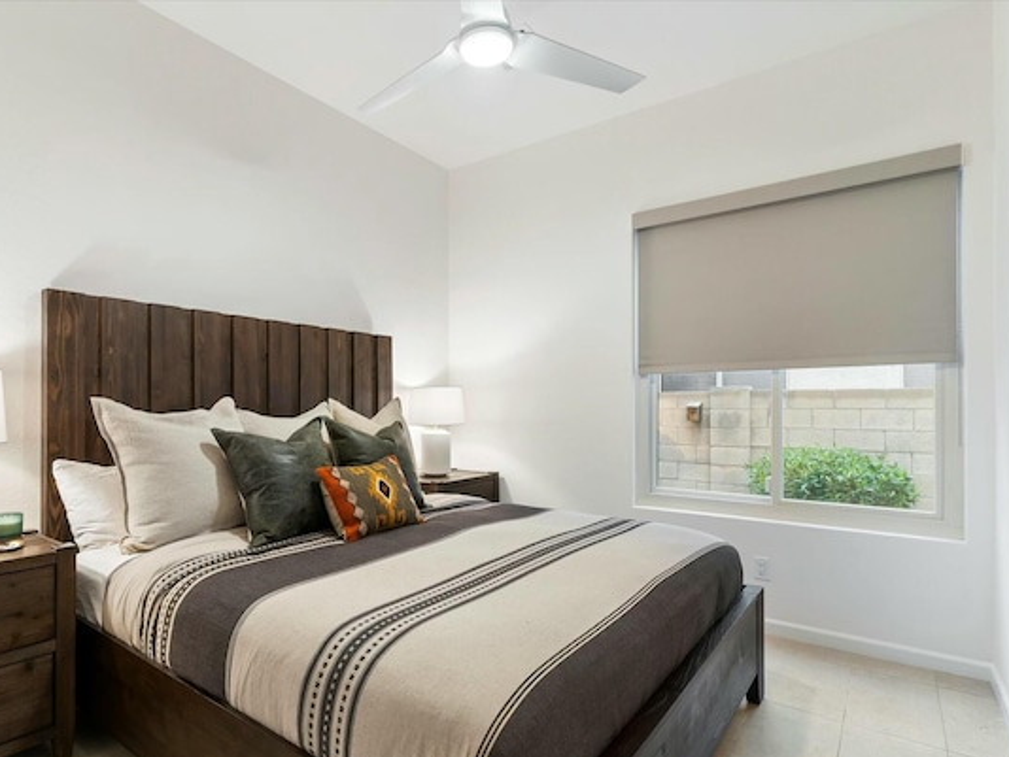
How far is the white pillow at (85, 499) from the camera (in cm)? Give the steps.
Edge pixels: (88, 462), (88, 549)
Physical span ~ 31.6 cm
Span in the image = 549 - 462 = 87 px
Focal length ~ 590 px
Depth = focal length * physical span / span in the image = 590 * 31.6 / 87 = 214.3 cm
